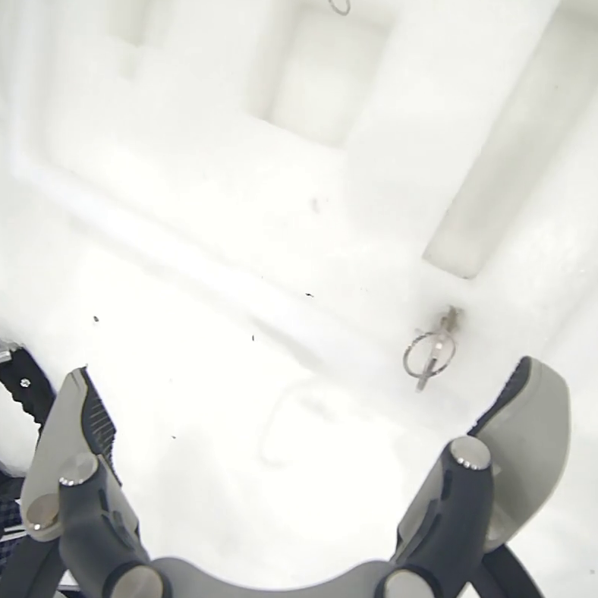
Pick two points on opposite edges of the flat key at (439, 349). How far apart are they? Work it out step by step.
True size: about 1.7 cm
Edges: (422, 331), (450, 361)
Size in the image = sqrt((450 - 422)^2 + (361 - 331)^2) = 41 px
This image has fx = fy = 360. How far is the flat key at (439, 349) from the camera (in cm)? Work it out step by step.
Depth = focal length * true size / size in the image = 360 * 1.7 / 41 = 14.9 cm
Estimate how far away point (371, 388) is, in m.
0.20
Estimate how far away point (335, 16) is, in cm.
13.3
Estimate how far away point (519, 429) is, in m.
0.08
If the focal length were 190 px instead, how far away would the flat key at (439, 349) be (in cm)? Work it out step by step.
Depth = focal length * true size / size in the image = 190 * 1.7 / 41 = 7.9 cm
